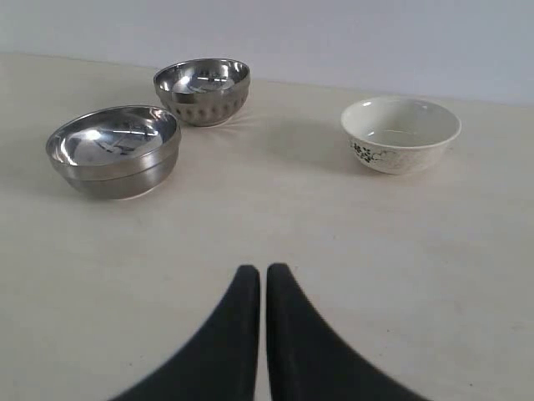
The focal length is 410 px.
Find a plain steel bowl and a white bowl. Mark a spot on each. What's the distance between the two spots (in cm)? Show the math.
Plain steel bowl: at (115, 152), depth ≈ 48.0 cm
White bowl: at (401, 135), depth ≈ 51.3 cm
Offset in the image plane ≈ 34.4 cm
Depth offset = 51.3 - 48.0 = 3.3 cm
Straight-line distance = √(offset in the image plane² + depth offset²) = √(34.4² + 3.3²) = 34.6 cm
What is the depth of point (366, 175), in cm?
47.1
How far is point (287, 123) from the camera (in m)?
0.589
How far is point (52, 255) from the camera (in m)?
0.388
